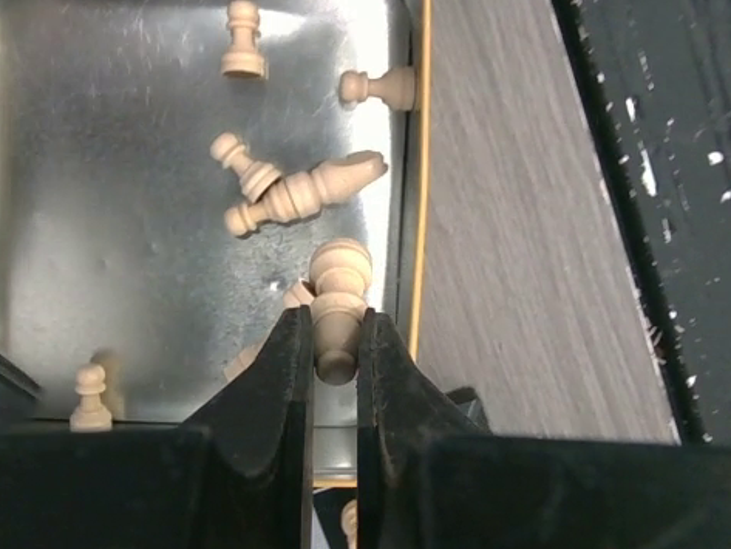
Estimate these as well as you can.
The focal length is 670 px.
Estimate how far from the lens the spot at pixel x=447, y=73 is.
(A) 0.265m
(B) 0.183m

A

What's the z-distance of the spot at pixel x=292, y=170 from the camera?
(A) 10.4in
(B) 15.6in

A

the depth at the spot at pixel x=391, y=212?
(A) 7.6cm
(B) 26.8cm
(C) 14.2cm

B

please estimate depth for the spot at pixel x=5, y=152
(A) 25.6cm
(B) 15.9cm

A

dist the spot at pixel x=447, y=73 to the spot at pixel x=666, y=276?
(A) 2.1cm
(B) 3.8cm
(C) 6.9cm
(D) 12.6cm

D

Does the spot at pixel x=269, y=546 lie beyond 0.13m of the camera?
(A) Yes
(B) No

B

